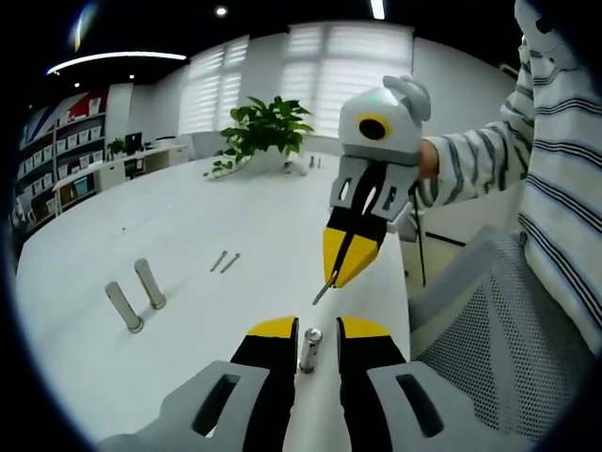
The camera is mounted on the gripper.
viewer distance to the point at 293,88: 212.3 centimeters
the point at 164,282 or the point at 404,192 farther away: the point at 164,282
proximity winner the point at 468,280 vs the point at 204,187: the point at 468,280
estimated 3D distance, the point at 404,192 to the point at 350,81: 249.2 centimeters
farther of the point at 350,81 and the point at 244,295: the point at 350,81
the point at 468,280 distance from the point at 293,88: 277.8 centimeters
